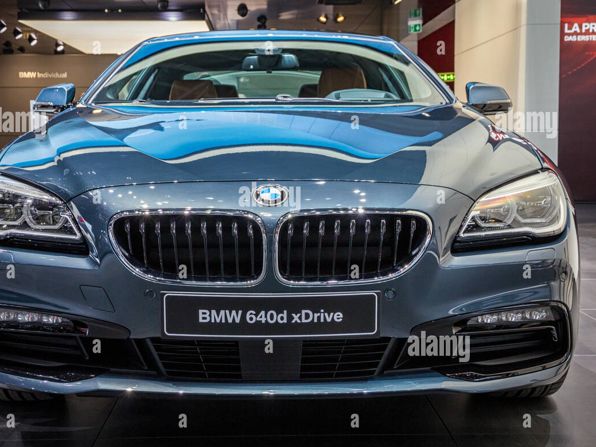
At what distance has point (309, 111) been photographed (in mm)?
2137

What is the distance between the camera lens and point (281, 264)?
156 centimetres

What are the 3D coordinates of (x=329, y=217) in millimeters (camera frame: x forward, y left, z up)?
(1582, -73, 15)

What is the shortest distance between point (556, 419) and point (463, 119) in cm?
98

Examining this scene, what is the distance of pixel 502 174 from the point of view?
174cm

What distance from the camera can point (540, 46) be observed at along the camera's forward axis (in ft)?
28.6

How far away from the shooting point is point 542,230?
1693 mm

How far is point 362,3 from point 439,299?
11.2 meters

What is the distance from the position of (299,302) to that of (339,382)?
8.6 inches

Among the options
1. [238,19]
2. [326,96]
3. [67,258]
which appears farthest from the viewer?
[238,19]

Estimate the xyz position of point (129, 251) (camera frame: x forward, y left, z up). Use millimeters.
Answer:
(1568, 393, -66)

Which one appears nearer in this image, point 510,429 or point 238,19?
point 510,429

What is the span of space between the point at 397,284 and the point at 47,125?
3.98 feet

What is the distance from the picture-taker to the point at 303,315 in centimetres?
155

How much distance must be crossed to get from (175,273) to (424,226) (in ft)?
1.95

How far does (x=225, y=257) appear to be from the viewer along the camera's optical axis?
5.15ft

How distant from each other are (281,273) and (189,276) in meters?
0.22

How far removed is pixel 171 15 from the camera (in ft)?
40.5

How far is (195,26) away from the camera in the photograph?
1289 cm

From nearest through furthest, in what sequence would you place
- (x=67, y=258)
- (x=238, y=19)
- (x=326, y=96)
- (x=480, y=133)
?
(x=67, y=258) → (x=480, y=133) → (x=326, y=96) → (x=238, y=19)

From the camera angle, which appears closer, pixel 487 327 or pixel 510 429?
pixel 487 327

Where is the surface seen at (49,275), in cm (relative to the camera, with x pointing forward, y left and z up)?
(157, 58, -12)

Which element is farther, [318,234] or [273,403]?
[273,403]
